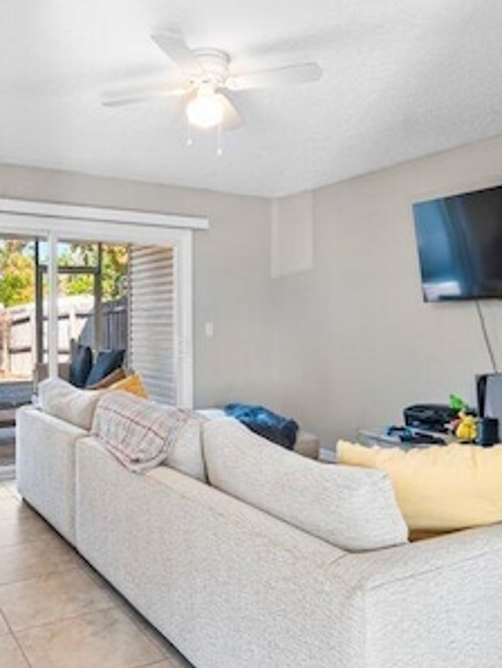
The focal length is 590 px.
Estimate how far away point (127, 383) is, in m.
3.385
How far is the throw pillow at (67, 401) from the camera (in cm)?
320.1
